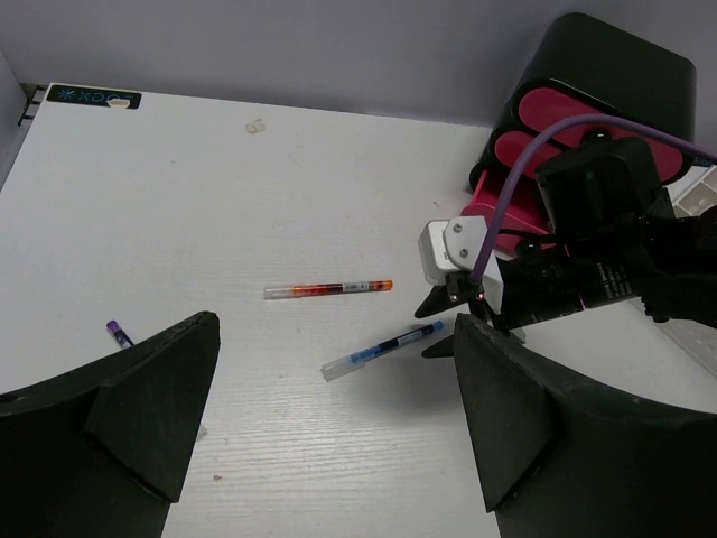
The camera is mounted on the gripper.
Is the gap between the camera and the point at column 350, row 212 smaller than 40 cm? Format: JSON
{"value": false}
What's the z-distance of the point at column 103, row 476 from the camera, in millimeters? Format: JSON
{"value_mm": 82}
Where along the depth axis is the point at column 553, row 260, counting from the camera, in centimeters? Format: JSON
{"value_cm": 34.1}
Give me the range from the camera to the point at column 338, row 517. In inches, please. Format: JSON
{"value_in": 14.4}
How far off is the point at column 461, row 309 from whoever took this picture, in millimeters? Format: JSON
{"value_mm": 499}
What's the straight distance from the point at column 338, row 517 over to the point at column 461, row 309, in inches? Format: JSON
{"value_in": 9.8}
